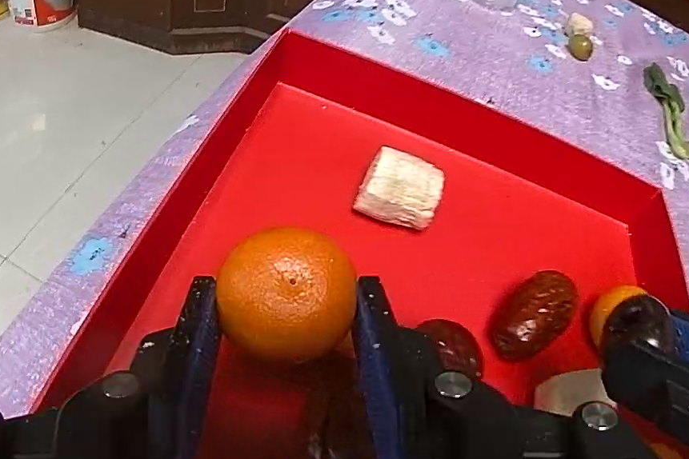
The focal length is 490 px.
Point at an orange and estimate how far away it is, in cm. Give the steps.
Position in the image: (286, 286)
Endpoints: (217, 295), (355, 295)
Apparent size = 355 - 217 = 138 px
Actual size ≈ 3.1 cm
Distance = focal length · actual size / apparent size = 490 · 3.1 / 138 = 11.0 cm
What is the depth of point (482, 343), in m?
0.174
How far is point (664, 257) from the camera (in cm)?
19.8
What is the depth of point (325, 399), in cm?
13.1
